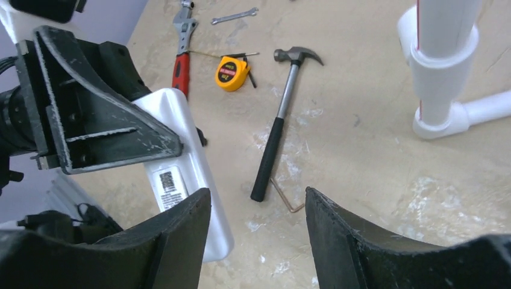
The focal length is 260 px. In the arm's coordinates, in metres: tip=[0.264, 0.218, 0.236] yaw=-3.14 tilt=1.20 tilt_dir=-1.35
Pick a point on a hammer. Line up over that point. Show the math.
Hammer: at (295, 55)
Spot straight below the gripper: (343, 217)
Error right in the image ≈ -0.042 m
Error up in the image ≈ 0.239 m
Image right, in the arm's axes = (cos(yaw), sin(yaw)) = (cos(-3.14), sin(-3.14)) = (-1.000, -0.002)
Image up, in the arm's axes = (-sin(yaw), cos(yaw)) = (0.002, -1.000)
Move = error right × image right + error up × image up = -0.042 × (-1.000, -0.002) + 0.239 × (0.002, -1.000) = (0.042, -0.239) m
Goal = tip + move = (0.264, 0.218) + (0.042, -0.239) = (0.306, -0.021) m
Distance to move = √(0.042² + (-0.239)²) = 0.243 m
Already lined up (within 0.02 m)? 0.243 ≥ 0.02, so no
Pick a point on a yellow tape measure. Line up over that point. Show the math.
Yellow tape measure: at (233, 68)
Spot straight below the gripper: (343, 217)
Error right in the image ≈ -0.153 m
Error up in the image ≈ 0.250 m
Image right, in the arm's axes = (cos(yaw), sin(yaw)) = (cos(-3.14), sin(-3.14)) = (-1.000, -0.002)
Image up, in the arm's axes = (-sin(yaw), cos(yaw)) = (0.002, -1.000)
Move = error right × image right + error up × image up = -0.153 × (-1.000, -0.002) + 0.250 × (0.002, -1.000) = (0.153, -0.250) m
Goal = tip + move = (0.264, 0.218) + (0.153, -0.250) = (0.417, -0.032) m
Distance to move = √(0.153² + (-0.250)²) = 0.293 m
Already lined up (within 0.02 m)? 0.293 ≥ 0.02, so no
